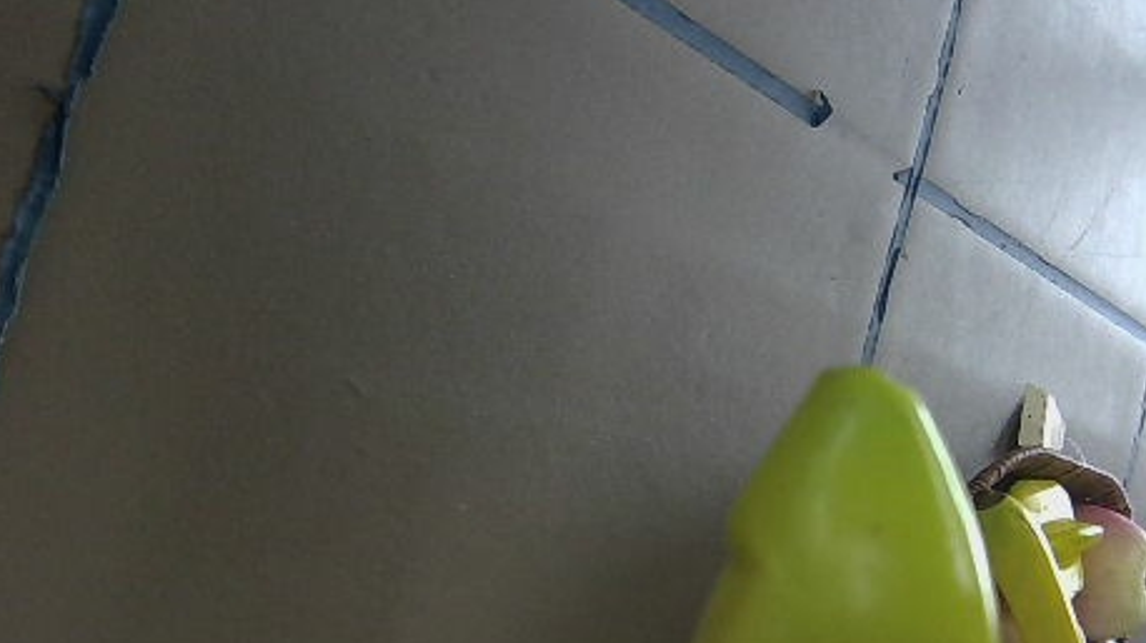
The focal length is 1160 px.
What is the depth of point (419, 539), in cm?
39.5
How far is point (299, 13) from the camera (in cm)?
33.6
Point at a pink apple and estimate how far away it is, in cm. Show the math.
Position in the image: (1124, 566)
Opposite edges: (1117, 637), (1120, 514)
Span in pixels = √((1120 - 1117)² + (637 - 514)²) = 123 px
Physical span ≈ 7.4 cm
Depth = focal length · physical span / span in pixels = 1160 · 7.4 / 123 = 69.8 cm
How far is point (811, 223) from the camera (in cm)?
53.6
